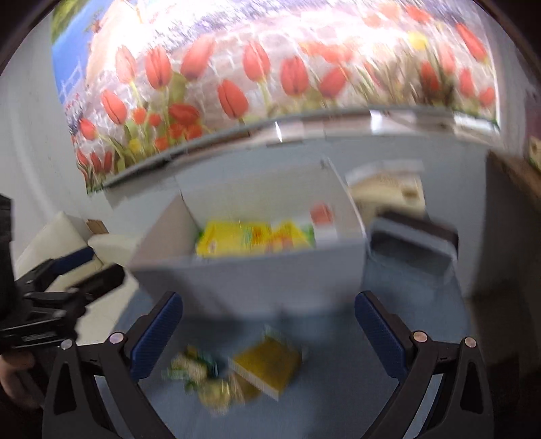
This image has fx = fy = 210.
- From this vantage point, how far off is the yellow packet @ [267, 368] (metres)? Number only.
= 0.179
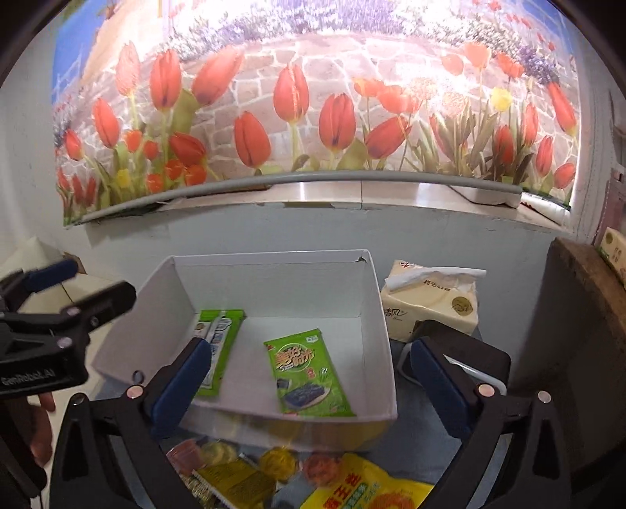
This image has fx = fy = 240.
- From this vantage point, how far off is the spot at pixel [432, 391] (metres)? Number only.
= 0.081
